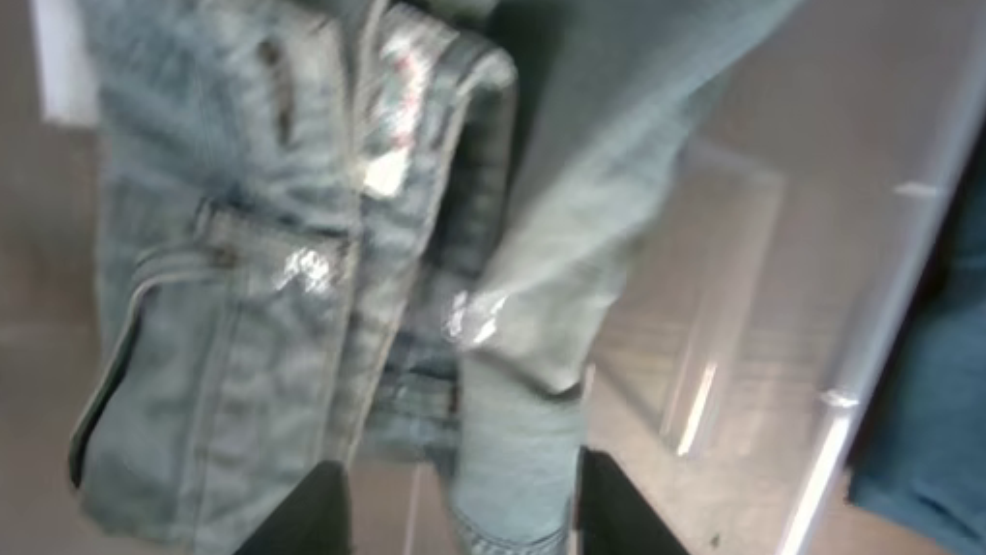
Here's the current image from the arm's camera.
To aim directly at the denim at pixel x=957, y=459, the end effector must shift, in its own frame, down.
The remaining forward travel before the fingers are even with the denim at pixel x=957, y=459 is 146 millimetres.
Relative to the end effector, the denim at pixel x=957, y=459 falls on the right.
